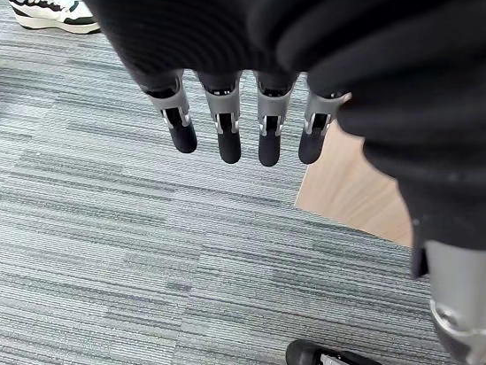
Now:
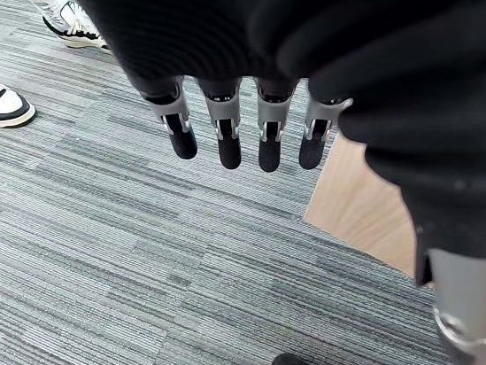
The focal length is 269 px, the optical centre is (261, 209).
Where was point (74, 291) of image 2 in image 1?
[69, 318]
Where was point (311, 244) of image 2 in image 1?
[304, 229]
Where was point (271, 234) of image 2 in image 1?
[263, 225]
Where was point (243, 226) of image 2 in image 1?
[234, 221]
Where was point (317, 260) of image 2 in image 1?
[313, 244]
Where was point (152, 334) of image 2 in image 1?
[161, 346]
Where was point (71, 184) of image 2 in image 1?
[41, 205]
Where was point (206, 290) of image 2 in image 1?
[208, 292]
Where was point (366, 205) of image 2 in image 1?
[358, 185]
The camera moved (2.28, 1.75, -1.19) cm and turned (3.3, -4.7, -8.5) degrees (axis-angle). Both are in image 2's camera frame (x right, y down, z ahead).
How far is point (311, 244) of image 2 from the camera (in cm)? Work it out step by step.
Same point in image 1: (304, 229)
Lens distortion: small
With the camera's turn undone = (304, 229) rotated by (-3.3, 4.7, 8.5) degrees = (323, 253)
Shift in x = 323 - 311 = 12 px
Pixels from centre = 323 - 261 = 62 px
Depth = (focal length · move right - pixels from centre · move ahead) / shift = (269 · 2.28 - 62 · (-1.19)) / 12 = (613.32 - (-73.78)) / 12 = 687.1 / 12 = 57.3 cm
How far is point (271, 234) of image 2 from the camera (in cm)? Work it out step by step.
Same point in image 1: (263, 225)
Lens distortion: small
With the camera's turn undone = (263, 225) rotated by (-3.3, 4.7, 8.5) degrees = (282, 242)
Shift in x = 282 - 271 = 11 px
Pixels from centre = 282 - 261 = 21 px
Depth = (focal length · move right - pixels from centre · move ahead) / shift = (269 · 2.28 - 21 · (-1.19)) / 11 = (613.32 - (-24.99)) / 11 = 638.31 / 11 = 58.0 cm
